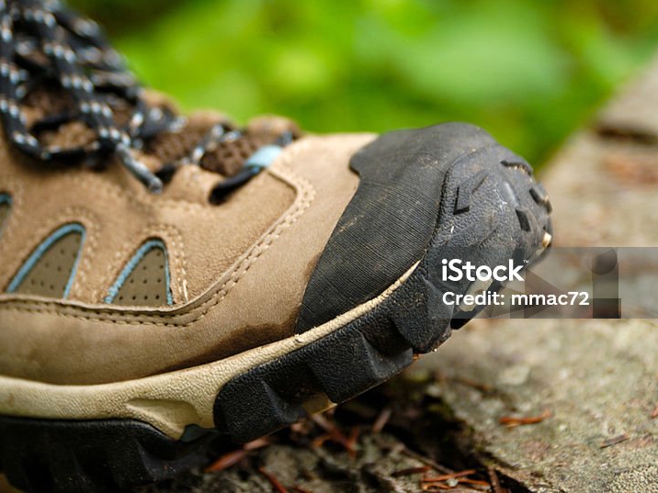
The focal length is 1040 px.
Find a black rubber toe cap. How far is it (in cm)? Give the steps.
Location: (385, 216)
Opposite edges: (300, 332), (451, 124)
Span in the image = √((451 - 300)² + (332 - 124)²) = 257 px
Actual span ≈ 7.2 cm
Depth = focal length · actual span / span in the image = 1040 · 7.2 / 257 = 29.1 cm
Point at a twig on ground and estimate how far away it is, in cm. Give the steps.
Location: (449, 476)
Opposite edges: (422, 481), (476, 471)
Span in the image = √((476 - 422)² + (481 - 471)²) = 55 px
Actual span ≈ 1.7 cm
Depth = focal length · actual span / span in the image = 1040 · 1.7 / 55 = 32.1 cm
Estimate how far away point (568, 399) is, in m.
0.339
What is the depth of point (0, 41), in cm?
33.9
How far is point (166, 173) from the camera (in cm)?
32.6
